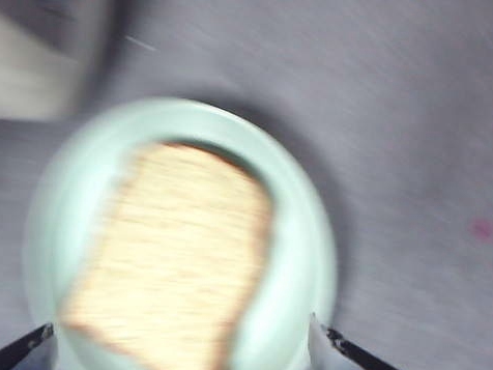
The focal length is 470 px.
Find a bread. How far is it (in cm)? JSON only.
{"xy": [162, 291], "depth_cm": 29.3}
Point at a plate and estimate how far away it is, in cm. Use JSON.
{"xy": [51, 263], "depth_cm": 33.0}
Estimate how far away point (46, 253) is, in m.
0.325
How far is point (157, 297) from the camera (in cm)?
29.3
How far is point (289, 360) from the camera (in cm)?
26.6
